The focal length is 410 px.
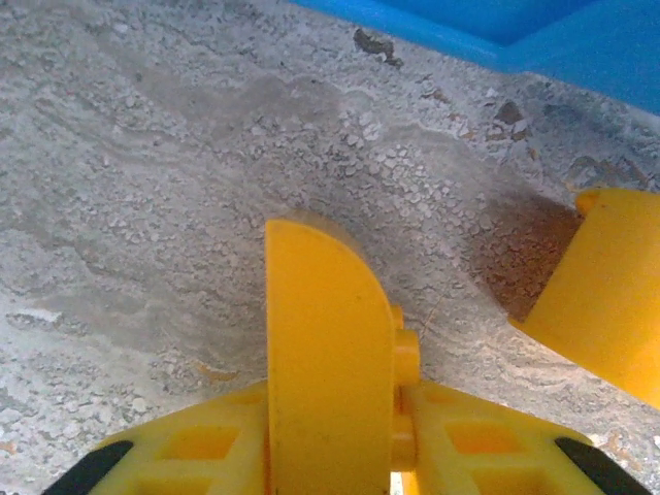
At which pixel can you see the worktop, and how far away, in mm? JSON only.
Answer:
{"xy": [156, 156], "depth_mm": 85}

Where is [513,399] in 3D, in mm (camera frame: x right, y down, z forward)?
(45, 38, 101)

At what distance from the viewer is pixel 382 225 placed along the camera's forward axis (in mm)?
92

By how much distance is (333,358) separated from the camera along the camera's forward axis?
0.209 feet

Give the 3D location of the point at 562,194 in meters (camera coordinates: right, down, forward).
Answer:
(0.054, -0.013, 0.095)

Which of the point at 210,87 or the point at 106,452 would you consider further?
the point at 210,87

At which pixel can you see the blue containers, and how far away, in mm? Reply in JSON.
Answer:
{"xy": [578, 41], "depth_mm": 52}

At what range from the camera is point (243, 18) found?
83 mm

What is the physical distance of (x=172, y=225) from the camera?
8.7 cm

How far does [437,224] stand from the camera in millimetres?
93

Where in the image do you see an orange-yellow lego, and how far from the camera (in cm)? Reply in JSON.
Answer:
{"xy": [325, 350], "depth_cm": 6.3}

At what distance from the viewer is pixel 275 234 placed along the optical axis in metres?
0.061

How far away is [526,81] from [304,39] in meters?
0.050

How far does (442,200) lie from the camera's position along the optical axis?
0.092 m

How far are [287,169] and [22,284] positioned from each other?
0.062 meters

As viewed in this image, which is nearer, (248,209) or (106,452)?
(106,452)

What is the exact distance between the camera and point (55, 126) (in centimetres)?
8.2

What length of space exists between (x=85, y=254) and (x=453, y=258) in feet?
0.268

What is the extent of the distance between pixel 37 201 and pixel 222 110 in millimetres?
43
